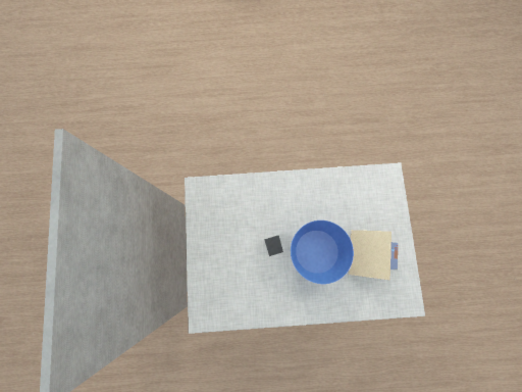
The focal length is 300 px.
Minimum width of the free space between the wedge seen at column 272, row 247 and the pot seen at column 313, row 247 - 4.2 centimetres
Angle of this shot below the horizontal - 79 degrees
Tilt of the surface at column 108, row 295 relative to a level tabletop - 90 degrees
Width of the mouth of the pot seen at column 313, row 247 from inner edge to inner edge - 21.9 centimetres
